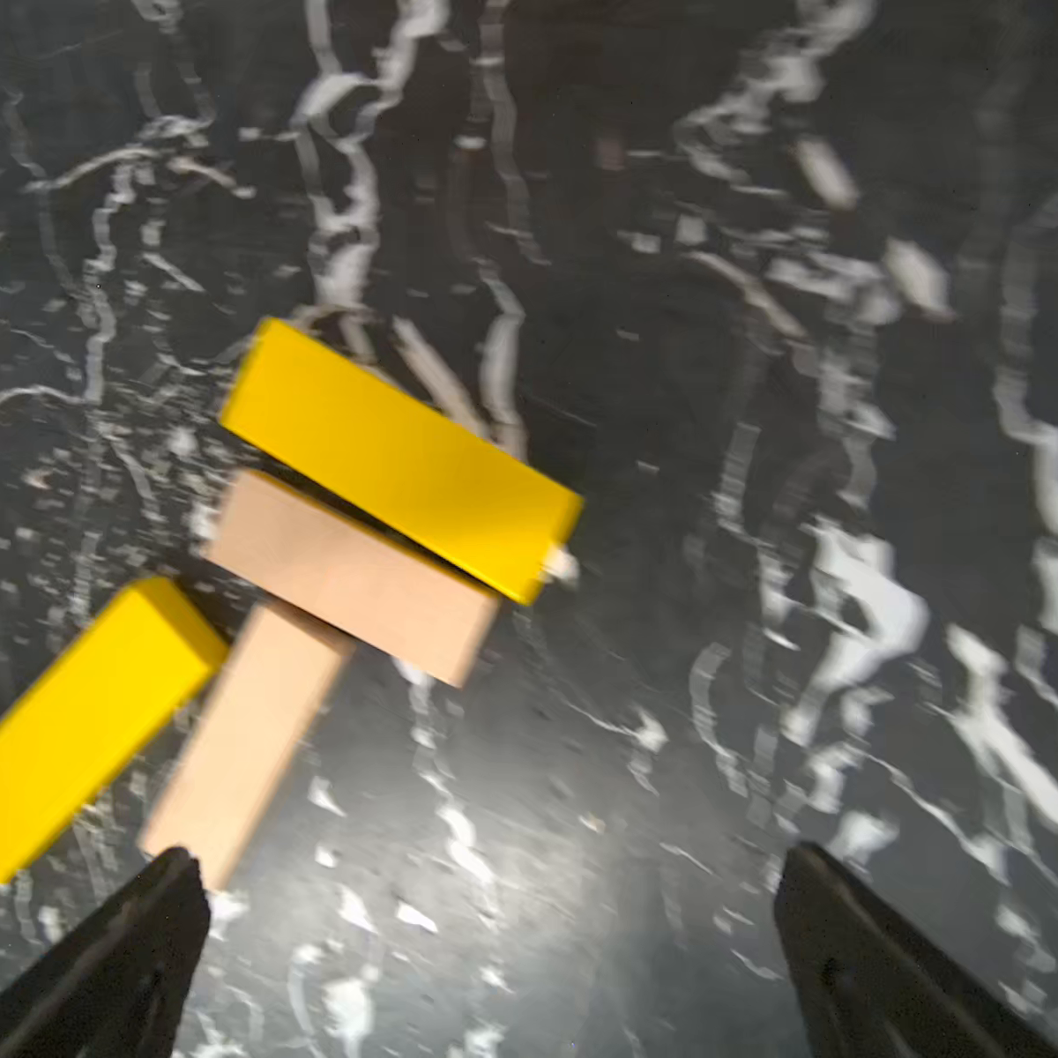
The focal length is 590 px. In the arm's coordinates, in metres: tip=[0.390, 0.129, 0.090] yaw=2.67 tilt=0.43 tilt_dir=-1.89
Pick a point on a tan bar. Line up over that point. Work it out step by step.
Tan bar: at (286, 541)
Where the gripper would land: (516, 709)
Gap right in the picture ≈ -0.062 m
Gap up in the picture ≈ 0.046 m
Picture right, in the arm's axes = (cos(yaw), sin(yaw)) = (cos(2.67), sin(2.67)) = (-0.891, 0.454)
Picture up, in the arm's axes = (-sin(yaw), cos(yaw)) = (-0.454, -0.891)
Move = gap right × picture right + gap up × picture up = -0.062 × (-0.891, 0.454) + 0.046 × (-0.454, -0.891) = (0.034, -0.069) m
Goal = tip + move = (0.390, 0.129) + (0.034, -0.069) = (0.424, 0.060) m
Length of the move = √(0.034² + (-0.069)²) = 0.077 m
Lined up to begin with (within 0.02 m)? 0.077 ≥ 0.02, so no
